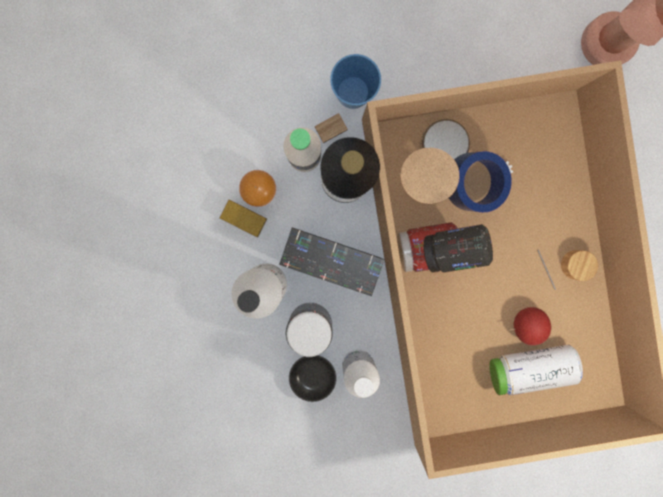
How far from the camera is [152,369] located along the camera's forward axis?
49.10 inches

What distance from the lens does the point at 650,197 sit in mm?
1248

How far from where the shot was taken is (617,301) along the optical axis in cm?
120.9

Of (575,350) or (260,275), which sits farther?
(575,350)

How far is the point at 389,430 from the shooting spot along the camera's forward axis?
1.255 m

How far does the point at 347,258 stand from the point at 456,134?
0.956 feet

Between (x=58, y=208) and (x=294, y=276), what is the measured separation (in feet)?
1.446

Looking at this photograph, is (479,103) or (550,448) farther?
(479,103)

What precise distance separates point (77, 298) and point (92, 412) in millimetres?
209

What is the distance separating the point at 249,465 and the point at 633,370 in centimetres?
70.0

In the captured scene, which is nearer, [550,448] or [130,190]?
[550,448]

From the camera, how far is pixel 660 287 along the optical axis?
125.3cm

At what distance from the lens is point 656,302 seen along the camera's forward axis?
42.62 inches

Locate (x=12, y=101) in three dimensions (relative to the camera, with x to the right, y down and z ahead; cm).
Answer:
(-57.0, -26.3, 123.1)

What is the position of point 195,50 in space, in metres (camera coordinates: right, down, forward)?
(-0.244, -0.355, 1.232)

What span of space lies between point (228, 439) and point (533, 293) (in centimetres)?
61.3

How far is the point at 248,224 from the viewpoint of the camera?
1215mm

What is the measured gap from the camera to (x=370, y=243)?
124.5 centimetres

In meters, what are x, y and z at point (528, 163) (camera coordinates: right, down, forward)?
(0.354, -0.153, 1.241)

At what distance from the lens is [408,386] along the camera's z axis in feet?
3.830

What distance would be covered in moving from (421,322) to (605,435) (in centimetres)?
35.3
